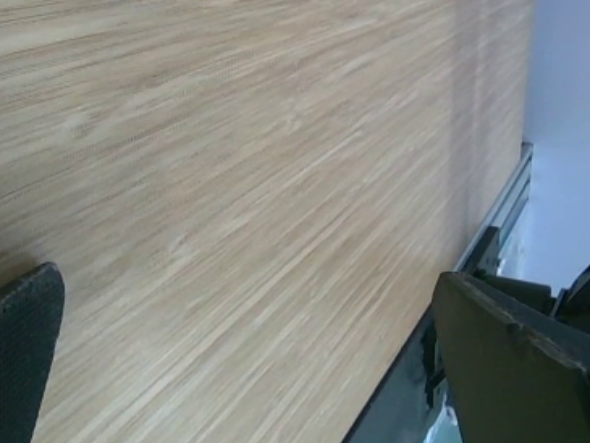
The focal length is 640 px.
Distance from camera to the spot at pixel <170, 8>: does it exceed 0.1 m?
Yes.

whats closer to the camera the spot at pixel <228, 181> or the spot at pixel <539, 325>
The spot at pixel <539, 325>.

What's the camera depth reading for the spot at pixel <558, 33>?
0.698 m.

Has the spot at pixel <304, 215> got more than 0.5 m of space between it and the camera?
No.

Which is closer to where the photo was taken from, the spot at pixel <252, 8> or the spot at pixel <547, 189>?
The spot at pixel <252, 8>.

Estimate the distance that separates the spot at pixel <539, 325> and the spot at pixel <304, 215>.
0.160 m.

